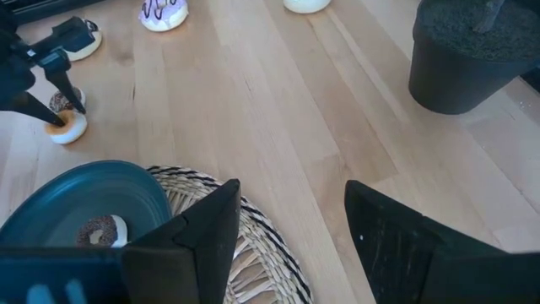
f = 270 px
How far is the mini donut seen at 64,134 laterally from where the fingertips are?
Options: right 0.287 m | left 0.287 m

left 0.287 m

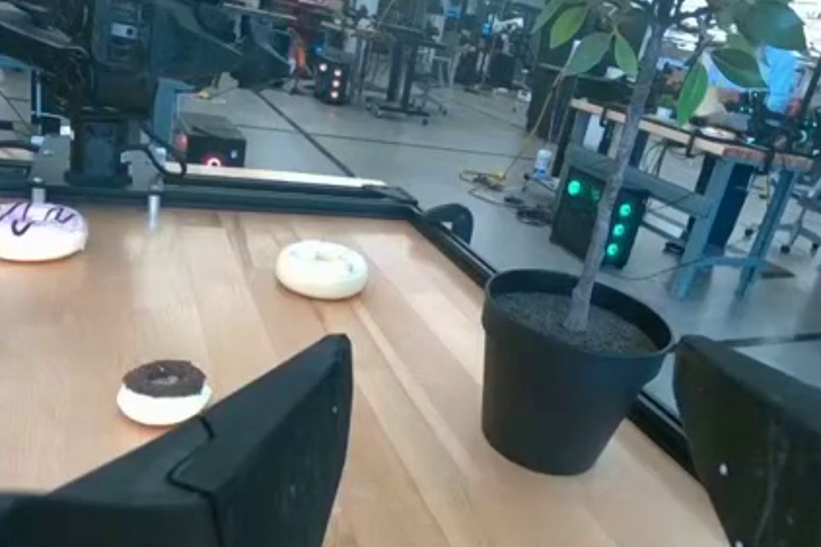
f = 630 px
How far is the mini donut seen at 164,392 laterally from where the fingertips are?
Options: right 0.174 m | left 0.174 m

left 0.174 m

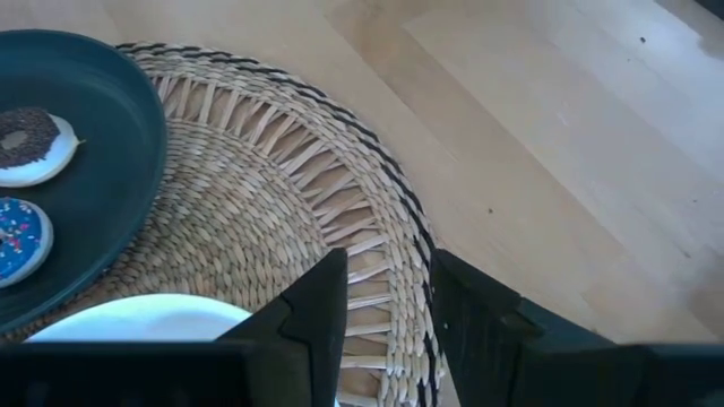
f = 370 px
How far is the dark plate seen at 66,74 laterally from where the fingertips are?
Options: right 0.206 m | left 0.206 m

left 0.206 m

